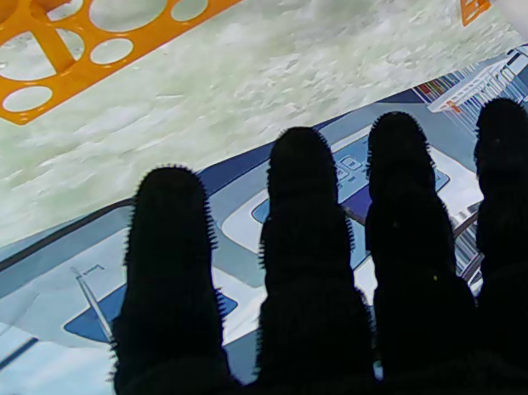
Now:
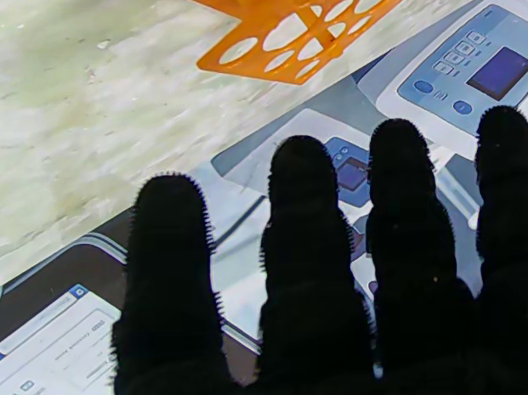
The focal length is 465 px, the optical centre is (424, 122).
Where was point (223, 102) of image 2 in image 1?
out of view
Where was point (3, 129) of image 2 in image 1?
out of view
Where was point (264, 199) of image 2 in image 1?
[35, 342]
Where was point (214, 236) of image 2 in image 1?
out of view
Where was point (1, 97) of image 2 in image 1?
out of view
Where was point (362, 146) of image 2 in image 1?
hidden
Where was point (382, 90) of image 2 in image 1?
[234, 210]
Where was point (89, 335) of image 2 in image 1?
out of view
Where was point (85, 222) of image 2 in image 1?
out of view
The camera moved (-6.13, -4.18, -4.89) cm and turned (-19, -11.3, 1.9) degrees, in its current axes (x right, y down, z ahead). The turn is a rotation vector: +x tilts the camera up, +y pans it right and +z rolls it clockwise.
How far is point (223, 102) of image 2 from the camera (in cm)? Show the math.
In image 1: out of view, so can't triangulate
Depth by eye ≈ 35.8 cm
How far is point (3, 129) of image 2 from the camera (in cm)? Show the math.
In image 1: out of view, so can't triangulate
Depth by eye ≈ 21.4 cm
